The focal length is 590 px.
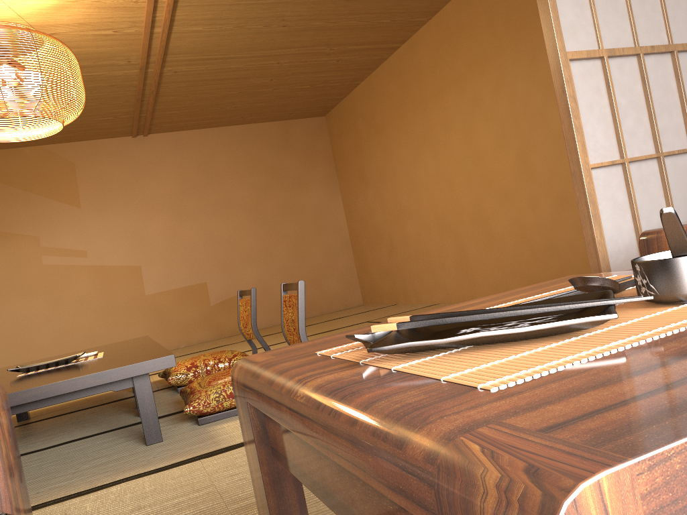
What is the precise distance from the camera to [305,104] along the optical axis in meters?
6.96

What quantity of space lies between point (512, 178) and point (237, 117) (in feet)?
12.0

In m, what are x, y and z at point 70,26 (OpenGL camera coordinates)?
(-1.83, 1.62, -3.97)

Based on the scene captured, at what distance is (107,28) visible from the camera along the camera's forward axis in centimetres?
411

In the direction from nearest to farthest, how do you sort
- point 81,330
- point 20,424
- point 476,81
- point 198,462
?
point 198,462, point 20,424, point 476,81, point 81,330

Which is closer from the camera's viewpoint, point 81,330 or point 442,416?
point 442,416

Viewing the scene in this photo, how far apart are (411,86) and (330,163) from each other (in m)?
2.24

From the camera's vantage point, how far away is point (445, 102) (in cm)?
517

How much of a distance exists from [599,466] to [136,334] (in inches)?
275

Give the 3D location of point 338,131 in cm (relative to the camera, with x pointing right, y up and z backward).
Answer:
(-6, 171, -740)

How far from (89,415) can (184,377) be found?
58 cm

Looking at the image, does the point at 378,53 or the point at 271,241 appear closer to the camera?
the point at 378,53

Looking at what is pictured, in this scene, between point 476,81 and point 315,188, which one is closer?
point 476,81

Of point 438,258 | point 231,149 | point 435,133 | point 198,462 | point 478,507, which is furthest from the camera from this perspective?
point 231,149

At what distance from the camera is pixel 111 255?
6663mm

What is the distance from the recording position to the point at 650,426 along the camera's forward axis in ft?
0.74

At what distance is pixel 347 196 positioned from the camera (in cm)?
751

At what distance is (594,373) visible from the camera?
314 mm

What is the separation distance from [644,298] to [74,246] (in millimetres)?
6897

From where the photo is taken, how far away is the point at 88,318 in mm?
6538

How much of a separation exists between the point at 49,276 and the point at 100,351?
3.33 meters

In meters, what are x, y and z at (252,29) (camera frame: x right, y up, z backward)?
(-0.70, 1.86, -4.61)

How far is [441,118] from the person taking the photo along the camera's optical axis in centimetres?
527
